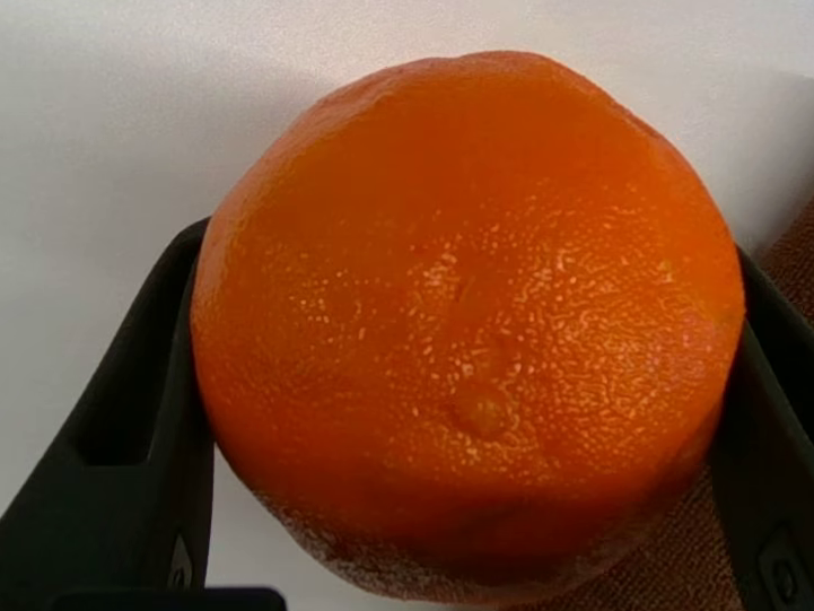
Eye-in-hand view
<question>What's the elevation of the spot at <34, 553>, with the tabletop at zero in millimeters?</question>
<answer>It's 85 mm up.</answer>
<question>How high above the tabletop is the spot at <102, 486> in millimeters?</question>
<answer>Its height is 77 mm.</answer>
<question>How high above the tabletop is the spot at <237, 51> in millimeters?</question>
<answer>It's 0 mm up.</answer>
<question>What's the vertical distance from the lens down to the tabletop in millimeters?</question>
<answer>It's 151 mm up.</answer>
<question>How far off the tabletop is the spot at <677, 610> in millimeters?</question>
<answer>It's 32 mm up.</answer>
